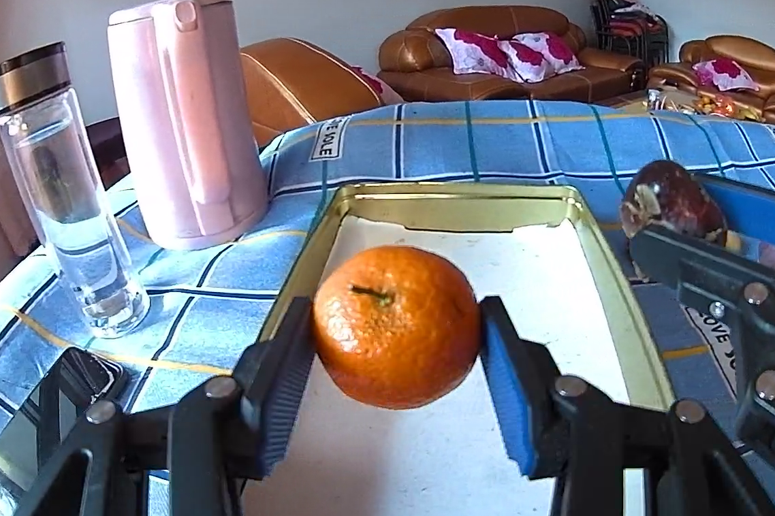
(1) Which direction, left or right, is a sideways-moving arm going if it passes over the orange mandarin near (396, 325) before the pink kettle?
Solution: left
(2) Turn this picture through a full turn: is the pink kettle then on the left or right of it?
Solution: left
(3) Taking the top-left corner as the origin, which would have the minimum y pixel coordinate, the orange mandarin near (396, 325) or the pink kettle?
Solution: the pink kettle
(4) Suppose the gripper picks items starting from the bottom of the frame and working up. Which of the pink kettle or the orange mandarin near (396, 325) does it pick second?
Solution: the pink kettle
